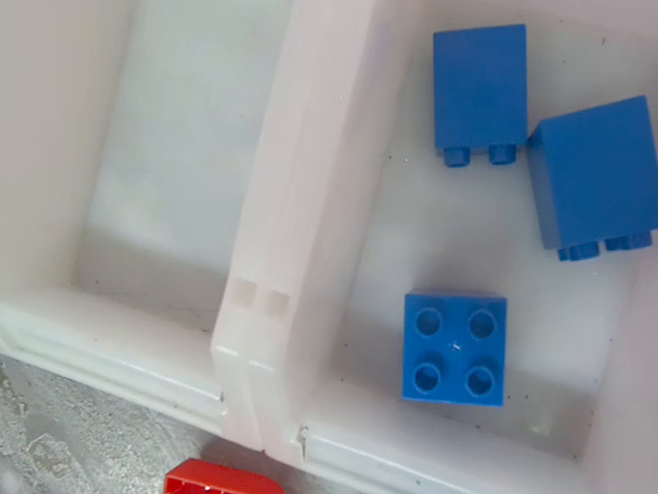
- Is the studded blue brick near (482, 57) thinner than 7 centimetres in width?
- Yes
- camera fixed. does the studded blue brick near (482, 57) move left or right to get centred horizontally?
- Left
